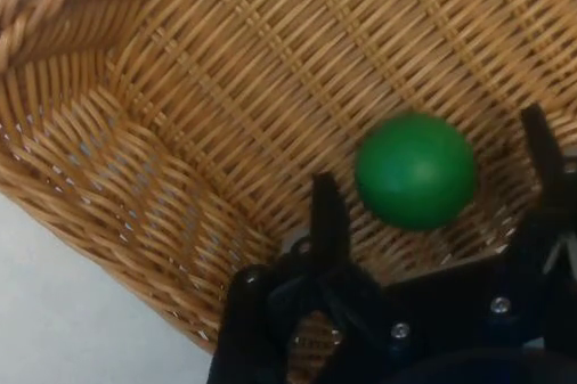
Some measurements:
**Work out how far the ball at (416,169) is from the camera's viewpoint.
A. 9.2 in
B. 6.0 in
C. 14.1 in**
A. 9.2 in

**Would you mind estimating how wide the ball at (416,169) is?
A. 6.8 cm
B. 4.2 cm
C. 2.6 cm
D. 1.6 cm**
B. 4.2 cm

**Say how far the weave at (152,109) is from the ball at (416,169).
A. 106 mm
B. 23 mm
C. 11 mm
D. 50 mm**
A. 106 mm

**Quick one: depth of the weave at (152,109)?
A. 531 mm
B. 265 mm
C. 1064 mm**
B. 265 mm

